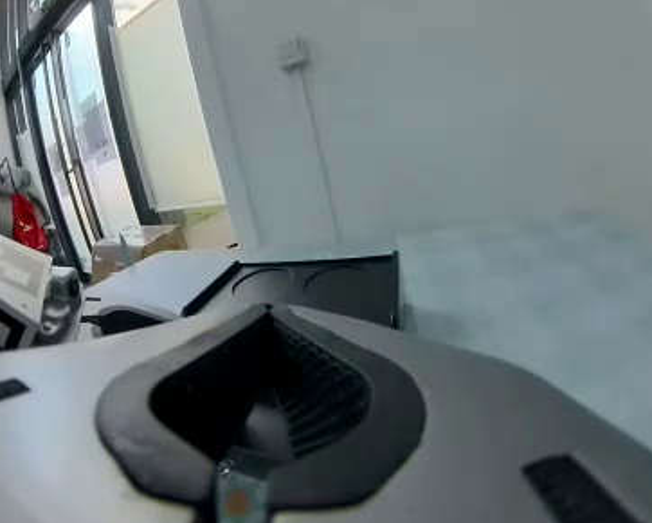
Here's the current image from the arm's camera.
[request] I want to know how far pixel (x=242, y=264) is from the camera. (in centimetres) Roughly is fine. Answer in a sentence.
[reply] Along the camera's viewing axis, pixel (x=242, y=264) is 42 cm out.
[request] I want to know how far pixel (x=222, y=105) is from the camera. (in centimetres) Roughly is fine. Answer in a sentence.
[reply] Along the camera's viewing axis, pixel (x=222, y=105) is 74 cm out.
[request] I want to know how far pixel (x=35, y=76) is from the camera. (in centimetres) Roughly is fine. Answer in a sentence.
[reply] Along the camera's viewing axis, pixel (x=35, y=76) is 128 cm out.
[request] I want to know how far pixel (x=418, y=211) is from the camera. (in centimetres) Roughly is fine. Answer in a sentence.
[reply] Along the camera's viewing axis, pixel (x=418, y=211) is 77 cm out.
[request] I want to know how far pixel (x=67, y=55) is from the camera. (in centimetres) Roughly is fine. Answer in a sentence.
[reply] Along the camera's viewing axis, pixel (x=67, y=55) is 110 cm out.
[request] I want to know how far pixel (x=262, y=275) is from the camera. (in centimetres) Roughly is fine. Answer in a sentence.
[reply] Along the camera's viewing axis, pixel (x=262, y=275) is 39 cm out.
